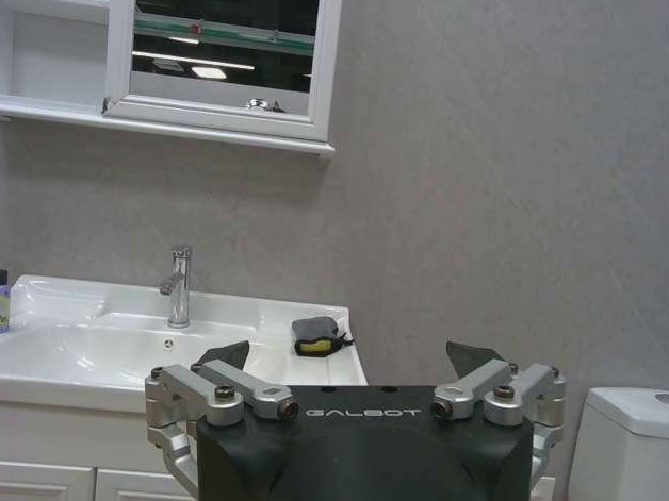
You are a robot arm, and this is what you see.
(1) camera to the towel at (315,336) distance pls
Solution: 872 mm.
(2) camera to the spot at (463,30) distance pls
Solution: 996 mm.
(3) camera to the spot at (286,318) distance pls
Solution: 1003 mm.
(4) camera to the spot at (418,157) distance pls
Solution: 1025 mm.
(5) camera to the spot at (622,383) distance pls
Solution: 1116 mm.
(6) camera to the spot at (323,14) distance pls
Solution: 872 mm.
